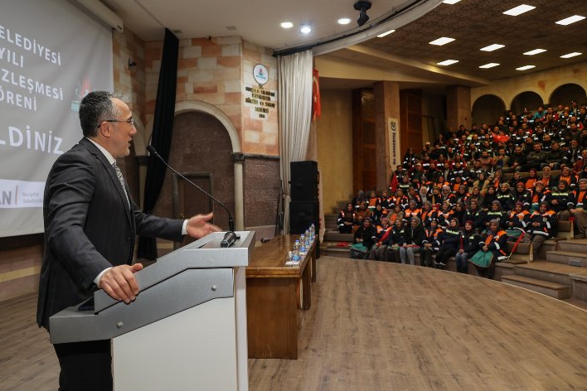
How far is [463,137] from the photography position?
1239cm

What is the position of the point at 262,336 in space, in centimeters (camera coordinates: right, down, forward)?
(-21, 96, 295)

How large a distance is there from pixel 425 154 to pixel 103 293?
38.7ft

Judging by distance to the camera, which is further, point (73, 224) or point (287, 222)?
point (287, 222)

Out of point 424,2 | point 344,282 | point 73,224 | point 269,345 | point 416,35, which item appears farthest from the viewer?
point 416,35

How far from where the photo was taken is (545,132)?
10638mm

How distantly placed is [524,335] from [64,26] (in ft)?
18.4

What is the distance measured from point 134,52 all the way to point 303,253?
549 centimetres

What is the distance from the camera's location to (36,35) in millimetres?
4546

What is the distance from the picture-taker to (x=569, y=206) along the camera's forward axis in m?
6.69

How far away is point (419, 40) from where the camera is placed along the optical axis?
10001mm

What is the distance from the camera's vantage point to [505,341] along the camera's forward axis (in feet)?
10.2

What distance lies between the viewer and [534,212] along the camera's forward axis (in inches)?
264

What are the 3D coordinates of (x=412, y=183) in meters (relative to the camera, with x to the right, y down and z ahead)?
(2.82, -0.28, 10.30)

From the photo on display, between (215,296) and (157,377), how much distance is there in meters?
0.23

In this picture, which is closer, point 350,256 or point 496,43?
point 350,256

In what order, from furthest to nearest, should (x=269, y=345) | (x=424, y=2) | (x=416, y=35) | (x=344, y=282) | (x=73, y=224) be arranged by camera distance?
1. (x=416, y=35)
2. (x=424, y=2)
3. (x=344, y=282)
4. (x=269, y=345)
5. (x=73, y=224)

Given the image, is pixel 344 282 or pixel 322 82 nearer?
pixel 344 282

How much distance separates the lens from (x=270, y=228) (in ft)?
26.7

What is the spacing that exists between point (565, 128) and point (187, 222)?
10901mm

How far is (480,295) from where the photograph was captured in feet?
14.9

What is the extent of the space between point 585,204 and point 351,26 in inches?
185

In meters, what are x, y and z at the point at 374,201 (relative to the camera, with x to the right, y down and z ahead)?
(1.88, 0.15, 10.15)
